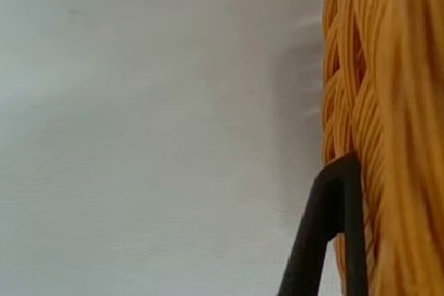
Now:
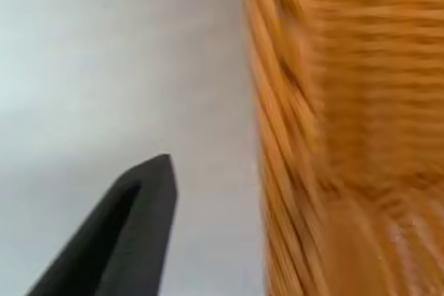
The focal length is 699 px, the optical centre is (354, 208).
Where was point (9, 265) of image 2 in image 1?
out of view
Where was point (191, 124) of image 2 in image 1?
[228, 179]
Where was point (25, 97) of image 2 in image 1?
out of view
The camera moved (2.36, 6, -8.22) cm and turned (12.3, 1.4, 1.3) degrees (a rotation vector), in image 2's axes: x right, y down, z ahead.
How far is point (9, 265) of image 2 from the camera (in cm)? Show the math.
Match in image 1: out of view, so can't triangulate
Estimated depth ≈ 23.9 cm
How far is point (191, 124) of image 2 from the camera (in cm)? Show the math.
Match in image 1: (228, 179)
Lens distortion: small
With the camera's turn undone = (228, 179) rotated by (-12.3, -1.4, -1.3) degrees = (209, 334)
Shift in y = 334 - 124 = 210 px
Pixels from centre = 334 - 208 = 126 px
Depth = (focal length * move down - pixels from centre * move ahead) / shift = (699 * 6 - 126 * (-8.22)) / 210 = (4194 - (-1035.72)) / 210 = 5229.72 / 210 = 24.9 cm
